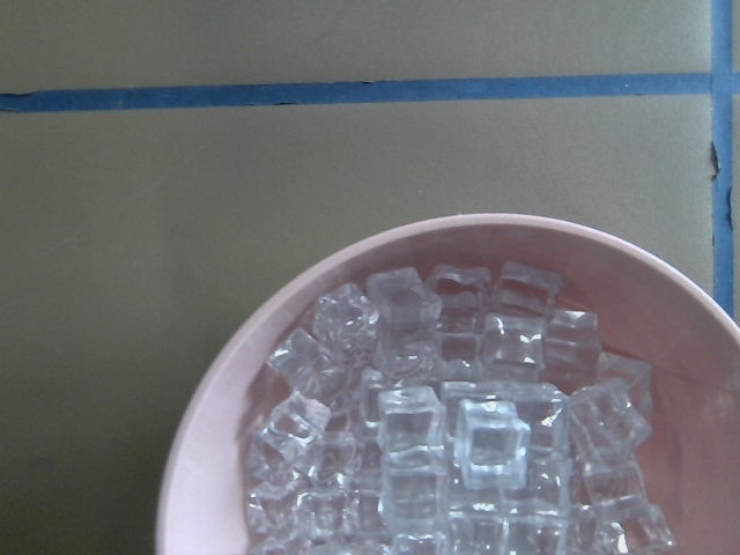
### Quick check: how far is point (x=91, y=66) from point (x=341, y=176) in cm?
12.9 cm

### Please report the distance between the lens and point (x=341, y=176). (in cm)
25.9 cm

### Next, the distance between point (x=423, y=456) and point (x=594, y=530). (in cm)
7.6 cm

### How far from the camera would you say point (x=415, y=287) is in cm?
20.6 cm

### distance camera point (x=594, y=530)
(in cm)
21.2 cm

